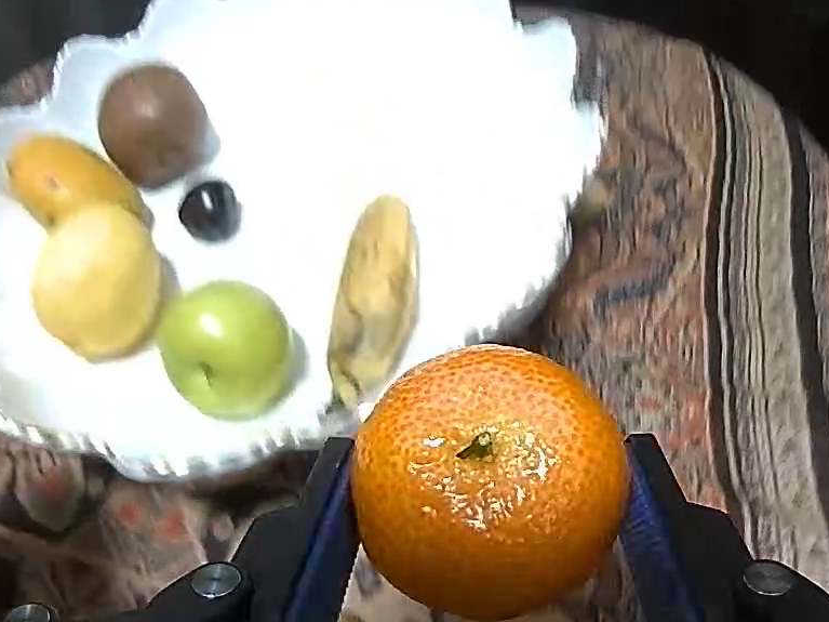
To touch the orange seen at (x=487, y=466), would the camera have to travel farther than the banana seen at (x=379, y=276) is from it?
no
Does the banana fail to be farther from the lens than the orange seen at (x=487, y=466)?
no
